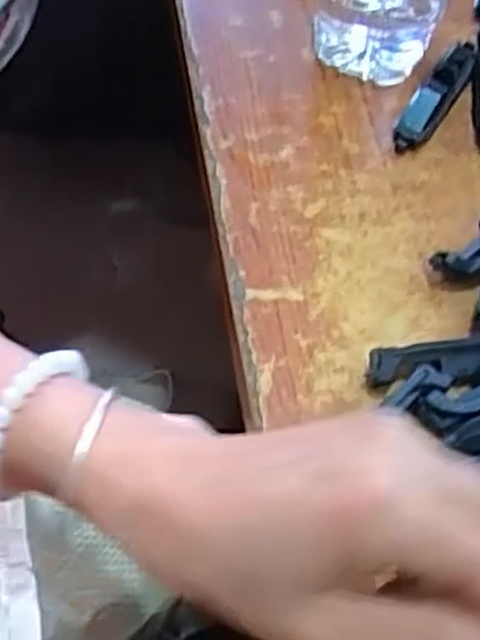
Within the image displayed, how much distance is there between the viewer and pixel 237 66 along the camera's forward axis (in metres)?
0.43

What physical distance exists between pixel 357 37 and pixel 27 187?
0.78 metres

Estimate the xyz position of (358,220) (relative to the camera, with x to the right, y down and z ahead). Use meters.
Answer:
(0.058, -0.048, 0.390)

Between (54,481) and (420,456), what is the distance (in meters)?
0.11

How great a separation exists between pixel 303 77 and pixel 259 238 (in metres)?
0.11

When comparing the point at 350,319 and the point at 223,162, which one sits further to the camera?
the point at 223,162

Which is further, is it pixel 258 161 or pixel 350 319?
pixel 258 161

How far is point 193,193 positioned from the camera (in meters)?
1.08

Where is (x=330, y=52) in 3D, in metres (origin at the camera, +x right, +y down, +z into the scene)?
(0.049, -0.145, 0.441)

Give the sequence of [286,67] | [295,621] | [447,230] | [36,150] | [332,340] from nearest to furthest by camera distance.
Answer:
1. [295,621]
2. [332,340]
3. [447,230]
4. [286,67]
5. [36,150]

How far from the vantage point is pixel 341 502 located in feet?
0.64

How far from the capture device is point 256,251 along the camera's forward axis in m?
0.38

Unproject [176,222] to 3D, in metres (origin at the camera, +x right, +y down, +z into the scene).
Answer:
(-0.089, -0.134, 1.097)

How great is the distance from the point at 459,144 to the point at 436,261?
0.09 metres

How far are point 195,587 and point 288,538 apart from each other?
0.03 metres

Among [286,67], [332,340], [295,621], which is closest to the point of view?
[295,621]

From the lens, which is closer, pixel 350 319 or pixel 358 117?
pixel 350 319

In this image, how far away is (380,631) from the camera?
20.4 cm

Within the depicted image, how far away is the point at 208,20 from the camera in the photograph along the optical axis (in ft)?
1.48

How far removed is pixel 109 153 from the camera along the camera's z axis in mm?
1003

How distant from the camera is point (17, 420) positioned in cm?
25.1

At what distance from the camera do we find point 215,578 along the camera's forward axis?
208 millimetres

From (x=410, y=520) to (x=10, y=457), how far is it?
0.13 m
